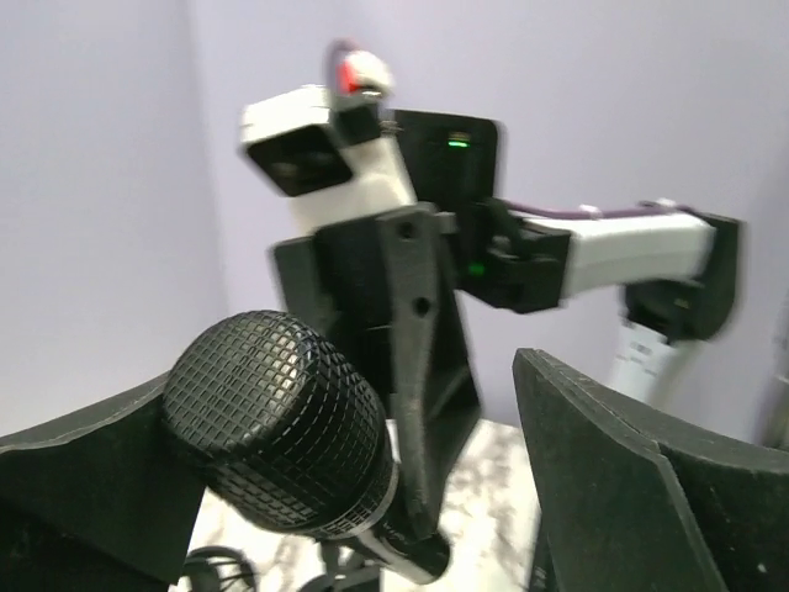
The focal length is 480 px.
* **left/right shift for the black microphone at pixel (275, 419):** 2cm to the left.
